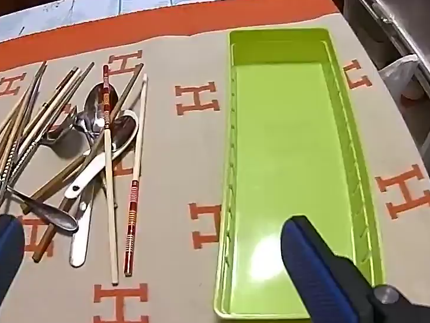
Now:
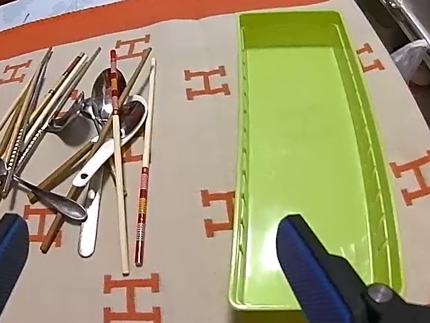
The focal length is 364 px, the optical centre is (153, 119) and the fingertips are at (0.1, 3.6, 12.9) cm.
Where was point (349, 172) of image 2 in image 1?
[334, 186]
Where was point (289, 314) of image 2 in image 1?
out of view
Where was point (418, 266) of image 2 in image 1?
[402, 278]
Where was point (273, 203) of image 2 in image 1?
[259, 216]
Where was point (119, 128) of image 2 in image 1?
[110, 142]
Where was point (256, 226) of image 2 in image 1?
[242, 239]
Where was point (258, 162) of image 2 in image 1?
[245, 176]
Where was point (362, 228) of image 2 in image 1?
[347, 240]
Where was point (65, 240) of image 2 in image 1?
[57, 250]
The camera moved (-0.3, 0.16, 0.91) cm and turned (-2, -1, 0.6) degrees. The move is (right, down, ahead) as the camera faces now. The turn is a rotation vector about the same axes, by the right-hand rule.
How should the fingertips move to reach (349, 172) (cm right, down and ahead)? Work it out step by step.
Match in image 1: (334, 186)
Lens distortion: too large to triangulate
Depth ≈ 27.8 cm
Right of the camera ≈ 16.9 cm
Down from the camera ≈ 4.5 cm
From the fingertips = (right, down, depth) - fingertips = (16.9, 4.5, 27.8) - (0.1, 3.6, 12.9) = (16.8, 0.9, 14.9) cm
Between the fingers? no
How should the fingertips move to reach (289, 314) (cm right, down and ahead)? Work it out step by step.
Match in image 1: out of view, so can't triangulate
Depth ≈ 22.1 cm
Right of the camera ≈ 9.8 cm
Down from the camera ≈ 14.0 cm
From the fingertips = (right, down, depth) - fingertips = (9.8, 14.0, 22.1) - (0.1, 3.6, 12.9) = (9.7, 10.4, 9.2) cm
Between the fingers? no
